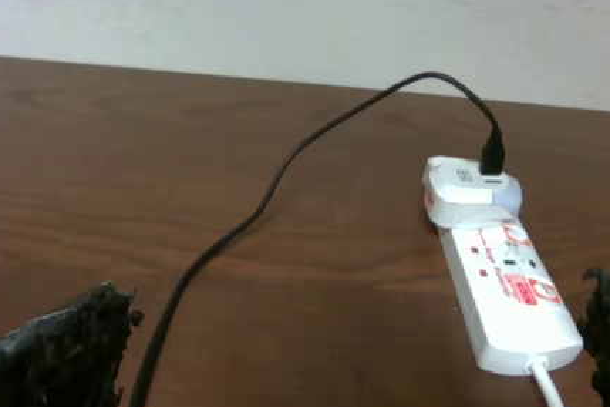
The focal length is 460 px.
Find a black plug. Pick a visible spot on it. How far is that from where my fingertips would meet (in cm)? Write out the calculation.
Where the fingertips would meet: at (344, 328), depth ≈ 9.5 cm
Black plug: at (494, 148), depth ≈ 35.0 cm
Ahead = object depth − fingertip depth = 35.0 − 9.5 = 25.5 cm
Right of the fingertips ≈ 11.3 cm
Down from the fingertips ≈ -4.2 cm
Total distance = √(ahead² + right² + down²) = √(25.5² + 11.3² + (-4.2)²) = 28.2 cm
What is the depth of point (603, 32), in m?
0.595
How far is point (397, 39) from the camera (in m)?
0.595
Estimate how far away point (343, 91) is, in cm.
60.8
